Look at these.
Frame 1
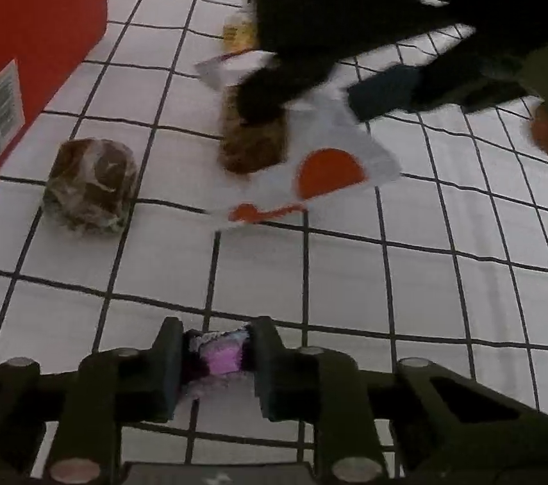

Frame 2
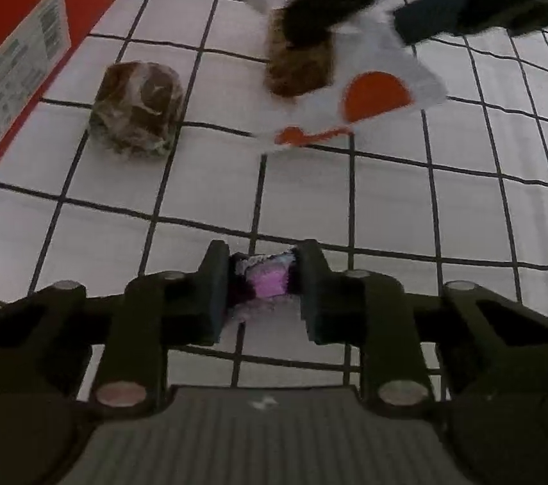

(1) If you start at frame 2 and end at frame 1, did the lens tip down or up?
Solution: Up
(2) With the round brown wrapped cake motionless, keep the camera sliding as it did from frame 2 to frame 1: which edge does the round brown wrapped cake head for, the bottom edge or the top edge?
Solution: The bottom edge
